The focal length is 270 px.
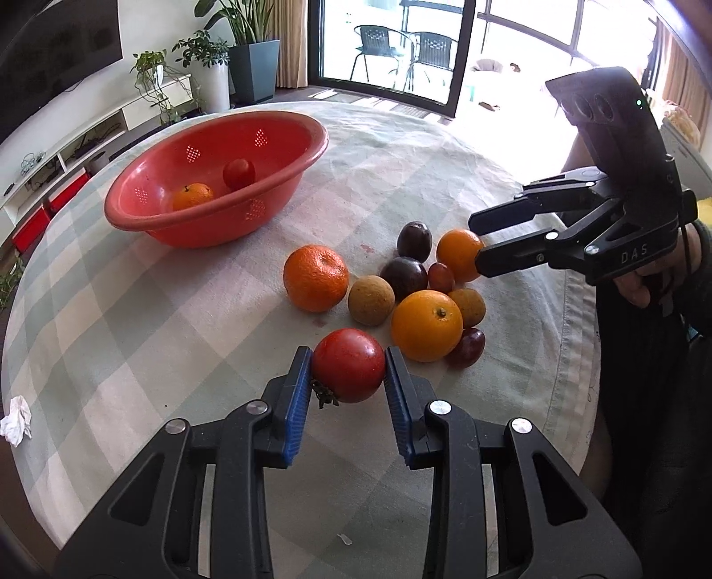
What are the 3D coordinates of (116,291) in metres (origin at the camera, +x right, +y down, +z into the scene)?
(-0.189, 0.004, 0.166)

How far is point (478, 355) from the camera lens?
0.141 meters

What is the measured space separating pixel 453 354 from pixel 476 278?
6.1 cm

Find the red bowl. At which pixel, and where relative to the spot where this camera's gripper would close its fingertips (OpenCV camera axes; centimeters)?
(285, 196), offset (-4.6, -10.1, 6.1)

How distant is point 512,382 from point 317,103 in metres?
0.529

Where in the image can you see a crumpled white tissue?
(16,420)

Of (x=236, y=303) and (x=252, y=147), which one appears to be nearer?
(x=236, y=303)

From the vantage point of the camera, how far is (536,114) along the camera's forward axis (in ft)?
6.768

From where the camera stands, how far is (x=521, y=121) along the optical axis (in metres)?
2.190

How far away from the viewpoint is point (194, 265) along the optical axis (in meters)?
0.185

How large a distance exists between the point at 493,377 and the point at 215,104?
2.661m

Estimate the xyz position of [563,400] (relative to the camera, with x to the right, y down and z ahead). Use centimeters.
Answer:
(14.3, 7.5, 12.8)

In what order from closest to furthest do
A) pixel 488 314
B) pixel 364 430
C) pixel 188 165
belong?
pixel 364 430, pixel 488 314, pixel 188 165

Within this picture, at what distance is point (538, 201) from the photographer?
0.532ft

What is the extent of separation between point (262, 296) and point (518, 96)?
3.428 metres

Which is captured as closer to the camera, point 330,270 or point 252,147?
point 330,270

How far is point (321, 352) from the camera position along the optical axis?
0.107 m

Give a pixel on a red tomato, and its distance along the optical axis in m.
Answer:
(349, 370), 0.100 m

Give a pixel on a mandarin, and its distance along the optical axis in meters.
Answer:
(192, 197), 0.192 meters

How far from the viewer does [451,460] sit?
0.176 ft

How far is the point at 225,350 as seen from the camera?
14.8 centimetres
